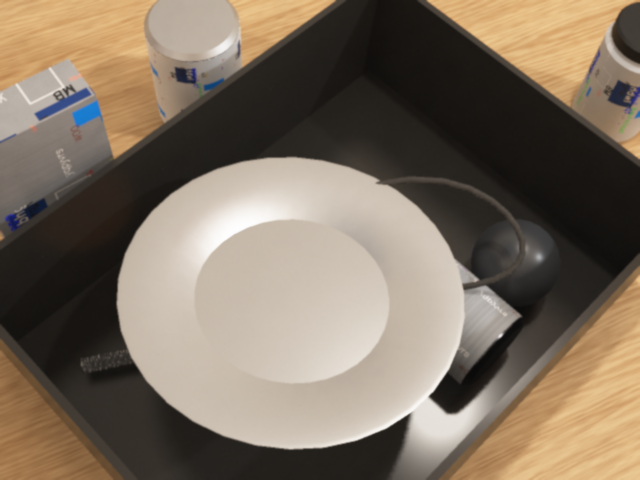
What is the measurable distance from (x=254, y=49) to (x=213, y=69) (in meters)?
0.139

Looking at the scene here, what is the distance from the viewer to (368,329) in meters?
0.579

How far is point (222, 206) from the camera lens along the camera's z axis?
62.3 centimetres

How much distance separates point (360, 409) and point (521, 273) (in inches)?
7.08

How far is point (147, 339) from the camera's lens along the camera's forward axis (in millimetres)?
551

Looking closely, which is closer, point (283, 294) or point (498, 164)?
point (283, 294)

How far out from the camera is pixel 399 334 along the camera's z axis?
0.574 meters

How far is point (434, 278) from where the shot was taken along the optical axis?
59.7cm

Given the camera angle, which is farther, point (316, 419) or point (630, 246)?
point (630, 246)

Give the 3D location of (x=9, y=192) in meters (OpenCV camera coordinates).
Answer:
(-0.203, -0.031, 0.577)

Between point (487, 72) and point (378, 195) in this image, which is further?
point (487, 72)

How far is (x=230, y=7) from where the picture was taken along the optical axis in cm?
68.6

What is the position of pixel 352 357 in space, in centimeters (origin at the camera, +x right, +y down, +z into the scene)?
(2.1, 7.5, 56.5)

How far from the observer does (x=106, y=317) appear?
0.672 metres

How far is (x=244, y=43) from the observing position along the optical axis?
2.664 ft

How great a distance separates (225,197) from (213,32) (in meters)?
0.137

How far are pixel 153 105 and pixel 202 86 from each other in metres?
0.098
